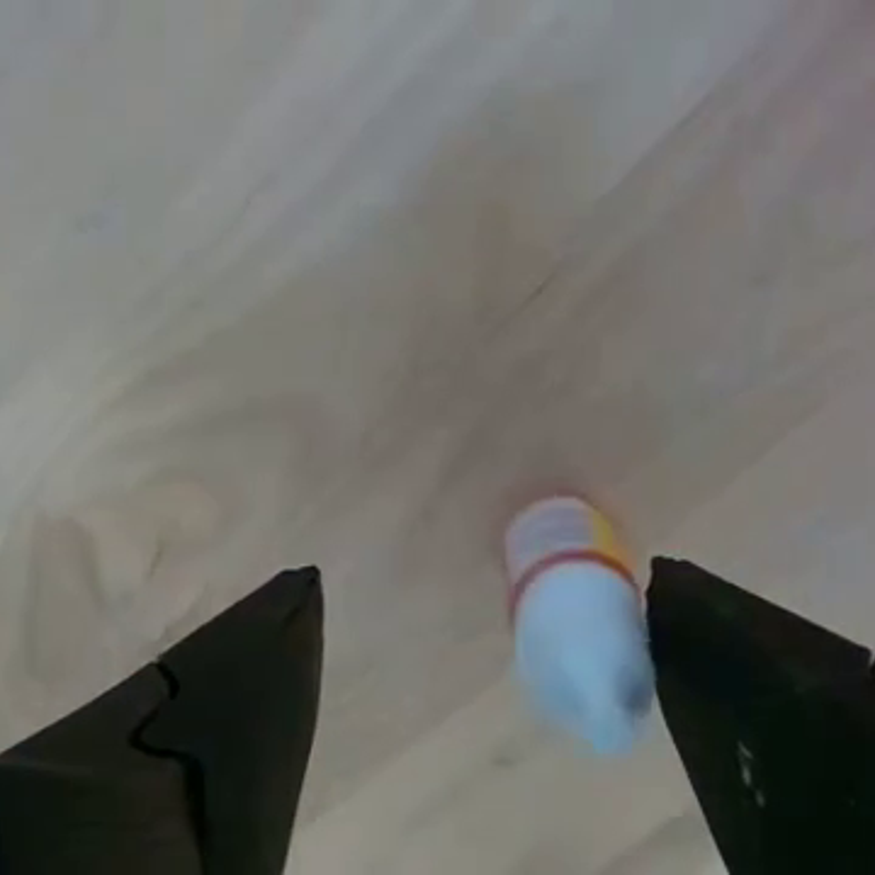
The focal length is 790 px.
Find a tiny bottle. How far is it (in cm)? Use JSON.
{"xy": [574, 596], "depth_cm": 9.9}
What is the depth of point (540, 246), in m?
0.113
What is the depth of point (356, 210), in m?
0.113
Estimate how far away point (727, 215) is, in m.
0.111
